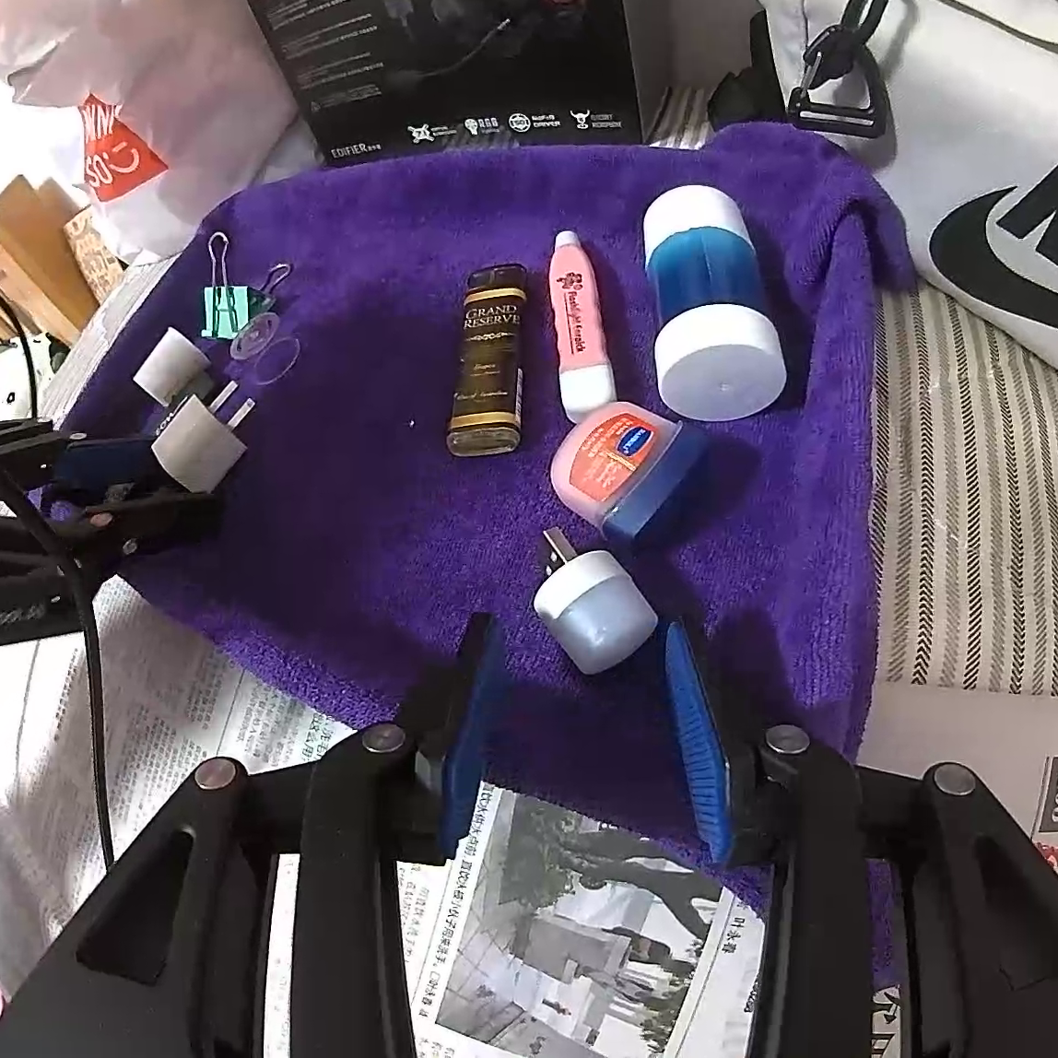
Camera depth of the dark bottle @ 491,358 relative to the small white USB adapter @ 597,607: farther.
Considering only the image's vertical axis, the way the dark bottle @ 491,358 lies from the small white USB adapter @ 597,607 is up.
Toward the pink tube @ 579,321, the small white USB adapter @ 597,607 must move in the image in this vertical direction: up.
